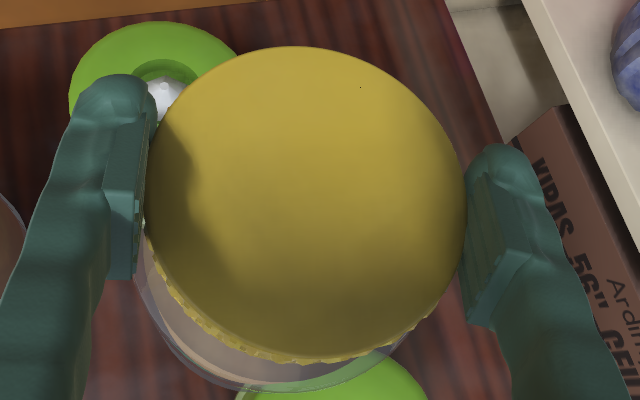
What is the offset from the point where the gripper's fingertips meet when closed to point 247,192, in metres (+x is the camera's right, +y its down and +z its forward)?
(-0.014, 0.007, -0.014)

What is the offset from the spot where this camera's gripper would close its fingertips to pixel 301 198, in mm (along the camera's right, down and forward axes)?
(-2, 8, -12)

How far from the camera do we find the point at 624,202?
1.849ft

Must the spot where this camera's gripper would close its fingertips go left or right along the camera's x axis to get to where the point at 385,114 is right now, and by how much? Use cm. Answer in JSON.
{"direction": "right", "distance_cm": 1.8}

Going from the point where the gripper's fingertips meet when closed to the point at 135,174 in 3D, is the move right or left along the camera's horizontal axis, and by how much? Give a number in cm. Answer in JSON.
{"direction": "left", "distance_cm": 3.1}

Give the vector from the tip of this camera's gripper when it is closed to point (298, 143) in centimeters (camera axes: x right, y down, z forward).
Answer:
(-0.3, -0.5, -0.8)

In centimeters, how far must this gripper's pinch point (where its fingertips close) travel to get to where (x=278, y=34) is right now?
41.3

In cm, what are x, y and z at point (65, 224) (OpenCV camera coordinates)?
(-4.0, 0.4, 8.6)

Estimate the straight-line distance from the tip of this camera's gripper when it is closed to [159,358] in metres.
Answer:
0.32

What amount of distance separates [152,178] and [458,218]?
0.07m

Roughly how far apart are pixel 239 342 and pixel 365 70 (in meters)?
0.07

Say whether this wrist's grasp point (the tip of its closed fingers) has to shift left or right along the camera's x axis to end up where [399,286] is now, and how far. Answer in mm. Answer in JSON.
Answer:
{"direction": "right", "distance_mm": 20}

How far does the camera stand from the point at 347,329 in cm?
11.6

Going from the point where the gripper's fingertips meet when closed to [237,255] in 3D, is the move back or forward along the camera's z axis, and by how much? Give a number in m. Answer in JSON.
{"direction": "back", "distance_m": 0.019}

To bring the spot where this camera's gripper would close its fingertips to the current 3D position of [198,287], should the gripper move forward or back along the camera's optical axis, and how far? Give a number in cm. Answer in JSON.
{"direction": "back", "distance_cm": 2.3}

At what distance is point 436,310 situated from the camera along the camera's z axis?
459 mm

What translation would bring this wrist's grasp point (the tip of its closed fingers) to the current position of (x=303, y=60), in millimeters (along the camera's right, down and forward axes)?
(-2, -26, 0)

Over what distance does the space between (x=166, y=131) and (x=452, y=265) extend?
0.07m

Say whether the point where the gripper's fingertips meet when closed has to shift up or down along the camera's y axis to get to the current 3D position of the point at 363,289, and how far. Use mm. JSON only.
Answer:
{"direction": "down", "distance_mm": 28}

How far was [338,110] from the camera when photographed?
133 millimetres
